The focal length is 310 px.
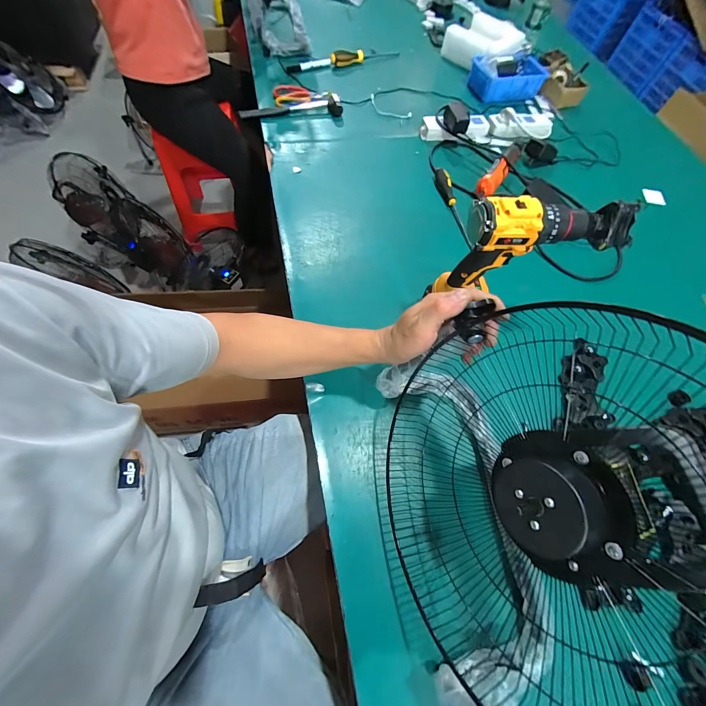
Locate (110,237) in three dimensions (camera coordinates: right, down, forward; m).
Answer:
(-1.032, -0.491, 1.306)

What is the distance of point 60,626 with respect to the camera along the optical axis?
0.591 feet

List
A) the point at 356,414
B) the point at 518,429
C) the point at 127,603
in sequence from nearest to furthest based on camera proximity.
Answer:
the point at 127,603 → the point at 518,429 → the point at 356,414

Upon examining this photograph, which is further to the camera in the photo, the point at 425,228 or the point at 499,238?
the point at 425,228

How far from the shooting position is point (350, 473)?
452mm

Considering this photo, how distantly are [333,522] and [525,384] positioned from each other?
12.06 inches

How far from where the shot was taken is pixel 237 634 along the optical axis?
0.426m

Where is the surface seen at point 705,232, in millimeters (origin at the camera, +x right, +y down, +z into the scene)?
(873, -298, 758)

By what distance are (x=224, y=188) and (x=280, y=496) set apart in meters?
1.614

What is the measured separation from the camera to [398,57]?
95.7cm

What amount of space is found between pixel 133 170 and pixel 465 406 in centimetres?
212.2

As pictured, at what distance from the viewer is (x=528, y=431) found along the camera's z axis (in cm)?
32.1

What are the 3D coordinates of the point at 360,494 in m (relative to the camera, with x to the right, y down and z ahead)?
(0.011, 0.205, 0.443)

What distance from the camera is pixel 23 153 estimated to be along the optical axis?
165.2cm

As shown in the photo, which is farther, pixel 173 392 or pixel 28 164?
pixel 28 164

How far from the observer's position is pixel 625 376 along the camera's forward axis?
0.823 ft

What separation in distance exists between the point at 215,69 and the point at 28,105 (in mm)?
1364

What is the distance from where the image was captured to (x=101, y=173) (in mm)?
1311

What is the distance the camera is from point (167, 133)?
3.664ft

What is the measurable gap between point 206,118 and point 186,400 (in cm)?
104.7

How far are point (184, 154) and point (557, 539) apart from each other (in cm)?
155.2

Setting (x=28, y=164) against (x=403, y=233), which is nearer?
(x=403, y=233)

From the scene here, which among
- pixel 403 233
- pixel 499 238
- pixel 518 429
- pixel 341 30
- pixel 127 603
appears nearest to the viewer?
pixel 127 603
